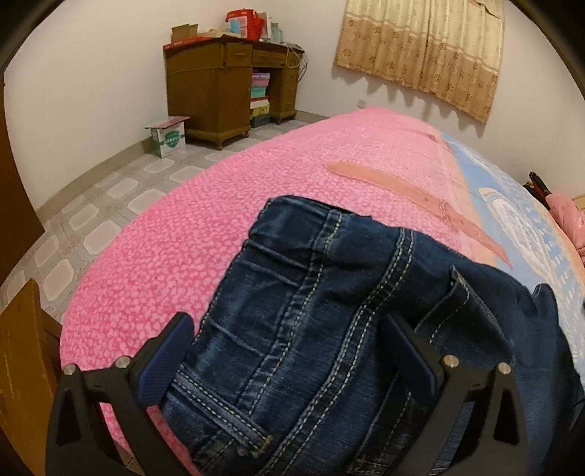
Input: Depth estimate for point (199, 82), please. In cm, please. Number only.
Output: 109.6
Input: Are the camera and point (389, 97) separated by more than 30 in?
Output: Yep.
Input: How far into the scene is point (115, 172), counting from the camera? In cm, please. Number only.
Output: 115.0
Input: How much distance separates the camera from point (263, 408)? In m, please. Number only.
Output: 0.076
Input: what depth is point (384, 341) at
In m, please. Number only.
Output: 0.095
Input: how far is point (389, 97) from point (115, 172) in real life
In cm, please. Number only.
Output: 237.4
